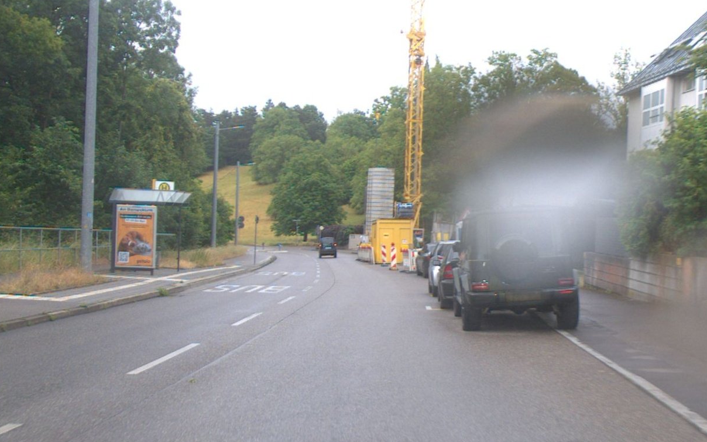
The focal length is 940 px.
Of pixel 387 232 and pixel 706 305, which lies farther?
pixel 387 232

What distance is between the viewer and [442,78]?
78.4 m

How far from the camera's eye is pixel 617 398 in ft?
29.7

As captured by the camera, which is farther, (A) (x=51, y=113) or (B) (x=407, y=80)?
(B) (x=407, y=80)

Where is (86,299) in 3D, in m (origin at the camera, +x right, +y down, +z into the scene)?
(-5.90, 1.67, 21.68)

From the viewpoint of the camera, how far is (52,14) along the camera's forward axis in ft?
163

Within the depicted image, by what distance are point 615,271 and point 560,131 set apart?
5479 centimetres

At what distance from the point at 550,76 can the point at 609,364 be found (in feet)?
222

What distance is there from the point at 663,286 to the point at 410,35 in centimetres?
5533

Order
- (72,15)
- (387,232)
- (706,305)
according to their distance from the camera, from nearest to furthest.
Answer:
1. (706,305)
2. (72,15)
3. (387,232)

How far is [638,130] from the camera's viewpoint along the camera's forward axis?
44.1 metres

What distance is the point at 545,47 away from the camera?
256ft

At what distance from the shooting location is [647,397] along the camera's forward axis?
8.94 m

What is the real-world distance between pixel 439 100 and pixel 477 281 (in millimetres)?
61889

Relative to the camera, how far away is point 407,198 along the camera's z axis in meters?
72.7

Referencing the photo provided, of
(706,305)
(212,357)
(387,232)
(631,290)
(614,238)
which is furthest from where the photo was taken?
(387,232)

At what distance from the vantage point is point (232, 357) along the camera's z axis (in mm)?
12483

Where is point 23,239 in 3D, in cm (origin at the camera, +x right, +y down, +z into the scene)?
(-1179, 66, 3526)

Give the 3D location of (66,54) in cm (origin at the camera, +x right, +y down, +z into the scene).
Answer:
(-1311, -729, 4498)

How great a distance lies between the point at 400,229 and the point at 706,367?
2081 inches

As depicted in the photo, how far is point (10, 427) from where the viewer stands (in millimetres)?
7955

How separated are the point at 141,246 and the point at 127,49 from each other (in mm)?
18279

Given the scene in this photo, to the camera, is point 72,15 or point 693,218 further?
point 72,15
